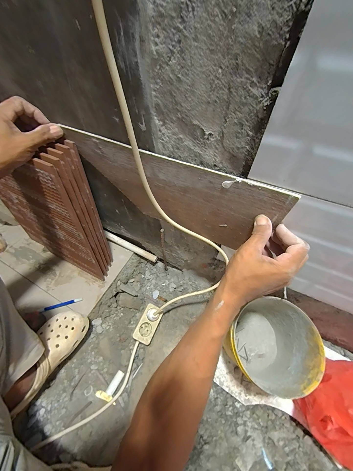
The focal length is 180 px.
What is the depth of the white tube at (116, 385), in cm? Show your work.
Opposite edges: (122, 371), (107, 395)
Physical size ~ 7.6 cm
Size in the image = sqrt((122 - 107)**2 + (395 - 371)**2) = 28 px
Distance = focal length * physical size / size in the image = 180 * 7.6 / 28 = 48.9 cm
